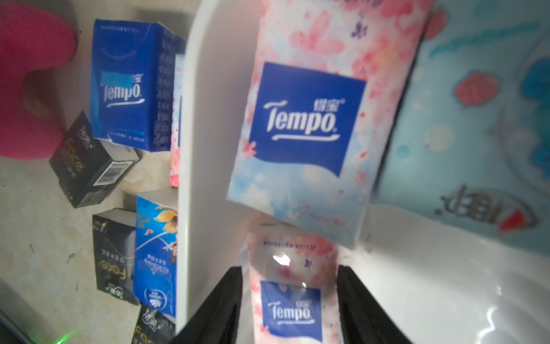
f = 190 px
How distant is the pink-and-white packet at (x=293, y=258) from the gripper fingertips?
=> Around 1.0 cm, I'd say.
